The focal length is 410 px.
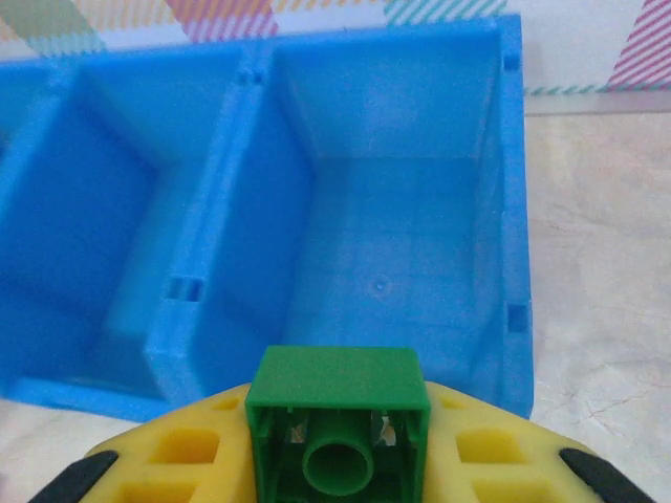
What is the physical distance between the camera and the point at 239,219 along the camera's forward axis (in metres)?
0.222

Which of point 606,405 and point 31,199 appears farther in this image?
point 31,199

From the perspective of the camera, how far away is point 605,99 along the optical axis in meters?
0.333

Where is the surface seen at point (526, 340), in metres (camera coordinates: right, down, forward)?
(0.074, 0.033, 0.155)

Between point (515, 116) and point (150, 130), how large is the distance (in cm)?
28.9

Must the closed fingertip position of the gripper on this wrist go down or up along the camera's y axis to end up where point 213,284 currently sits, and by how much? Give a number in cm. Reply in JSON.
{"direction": "up", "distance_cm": 2.0}

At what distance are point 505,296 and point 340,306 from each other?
0.144 m

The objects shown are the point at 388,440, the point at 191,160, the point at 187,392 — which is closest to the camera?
the point at 388,440

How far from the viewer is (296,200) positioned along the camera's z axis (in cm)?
29.9

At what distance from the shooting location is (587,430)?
231mm

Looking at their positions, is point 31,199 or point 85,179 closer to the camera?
point 31,199

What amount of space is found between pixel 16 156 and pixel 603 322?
38.9 centimetres

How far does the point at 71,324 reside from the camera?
1.002 ft

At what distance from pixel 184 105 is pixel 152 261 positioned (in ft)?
0.422

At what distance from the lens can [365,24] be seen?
320 millimetres

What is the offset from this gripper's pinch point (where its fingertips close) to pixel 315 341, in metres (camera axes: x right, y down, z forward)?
(-0.012, 0.026, 0.191)

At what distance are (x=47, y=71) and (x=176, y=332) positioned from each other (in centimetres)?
25.3

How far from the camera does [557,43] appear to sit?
1.015ft

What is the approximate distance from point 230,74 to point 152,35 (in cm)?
14.1

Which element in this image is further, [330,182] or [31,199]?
[330,182]

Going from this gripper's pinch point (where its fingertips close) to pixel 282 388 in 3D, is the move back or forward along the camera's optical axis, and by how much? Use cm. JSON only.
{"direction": "back", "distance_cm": 2.3}

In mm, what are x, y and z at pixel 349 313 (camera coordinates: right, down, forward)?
(13, 42, 286)

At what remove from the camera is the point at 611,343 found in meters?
0.246

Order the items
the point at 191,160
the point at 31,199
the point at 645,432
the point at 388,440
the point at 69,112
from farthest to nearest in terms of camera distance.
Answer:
the point at 191,160
the point at 69,112
the point at 31,199
the point at 645,432
the point at 388,440

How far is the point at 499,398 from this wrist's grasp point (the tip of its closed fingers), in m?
0.088

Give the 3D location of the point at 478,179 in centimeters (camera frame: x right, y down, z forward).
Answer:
(10.6, -5.2, 29.3)

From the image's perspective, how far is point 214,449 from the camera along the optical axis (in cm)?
6.8
